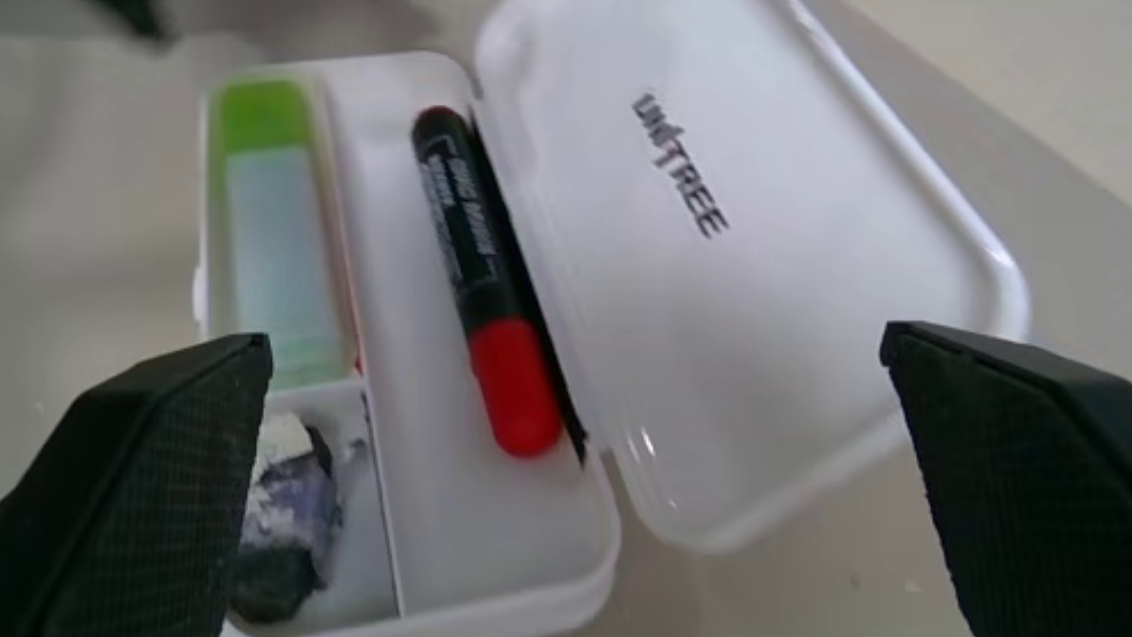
What gripper opening do I need for the red marker at pixel (480,276)?
A gripper closing on the red marker at pixel (480,276) needs an opening of about 0.016 meters.
What depth does the camera see the green-capped marker at pixel (276,227) at?
The distance from the camera to the green-capped marker at pixel (276,227) is 0.256 meters.
how far the red marker at pixel (480,276) from the green-capped marker at pixel (276,227)
The segment joining the red marker at pixel (480,276) and the green-capped marker at pixel (276,227) has a length of 0.062 meters.
Distance of the red marker at pixel (480,276) from the lens?
The distance between the camera and the red marker at pixel (480,276) comes out to 0.239 meters.
